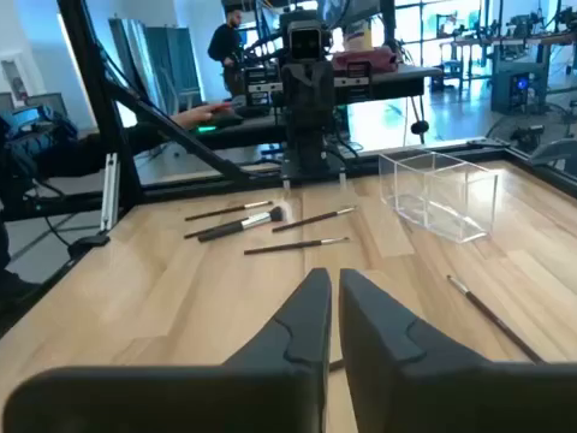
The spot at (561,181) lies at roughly 558 mm from the camera.
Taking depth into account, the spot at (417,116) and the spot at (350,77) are 403 mm apart.
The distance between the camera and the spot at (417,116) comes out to 1345 mm.
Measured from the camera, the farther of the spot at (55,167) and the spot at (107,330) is the spot at (55,167).
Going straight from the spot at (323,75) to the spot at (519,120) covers 2791 mm.
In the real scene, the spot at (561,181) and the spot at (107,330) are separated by 635 mm, point to point.
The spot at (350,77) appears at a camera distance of 1058 mm.
